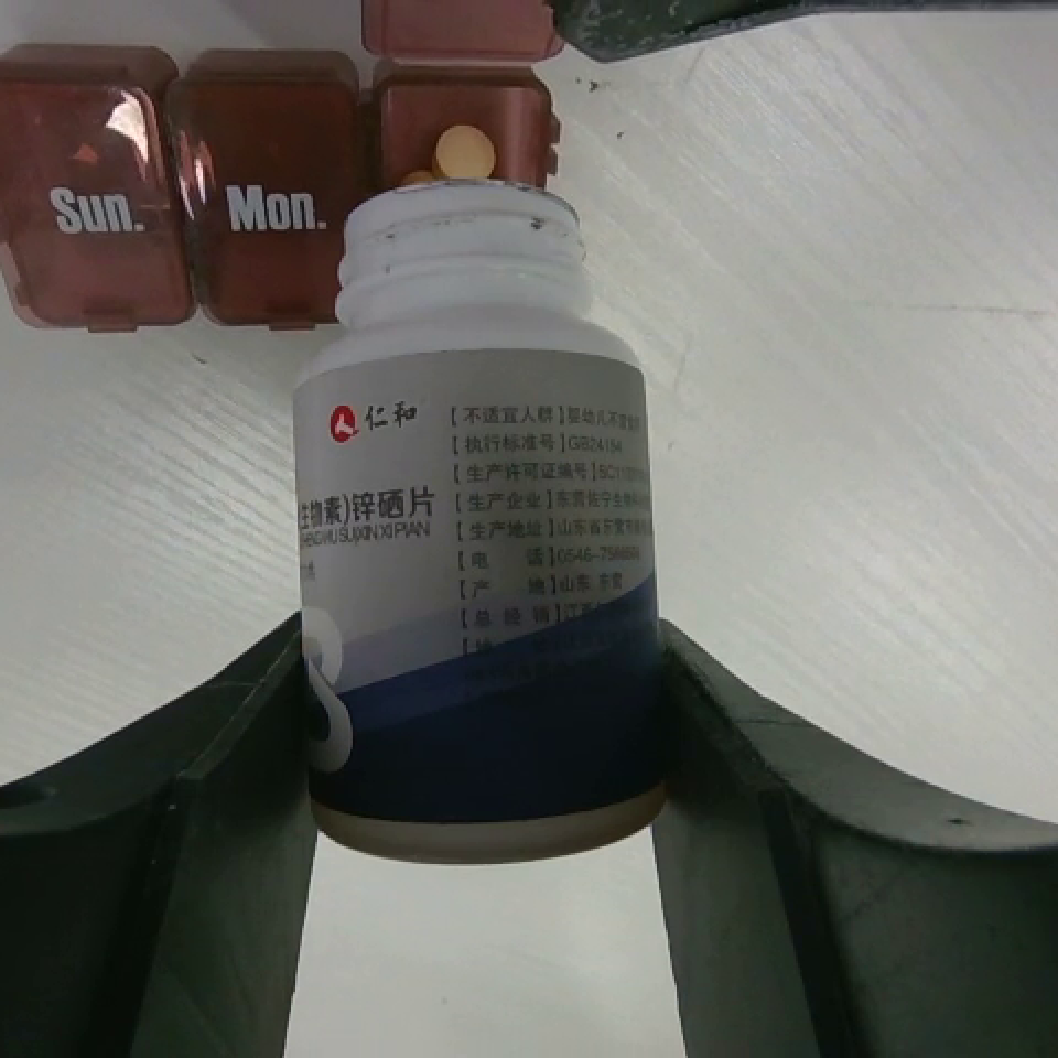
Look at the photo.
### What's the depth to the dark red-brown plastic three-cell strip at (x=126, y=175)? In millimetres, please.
I'd estimate 126 mm.

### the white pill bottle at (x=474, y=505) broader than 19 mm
yes

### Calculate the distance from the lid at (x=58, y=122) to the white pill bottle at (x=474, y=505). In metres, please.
The distance is about 0.08 m.

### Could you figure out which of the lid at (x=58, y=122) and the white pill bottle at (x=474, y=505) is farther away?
The lid sits farther back.

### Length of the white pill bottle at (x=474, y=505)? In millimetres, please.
Roughly 82 mm at its longest.

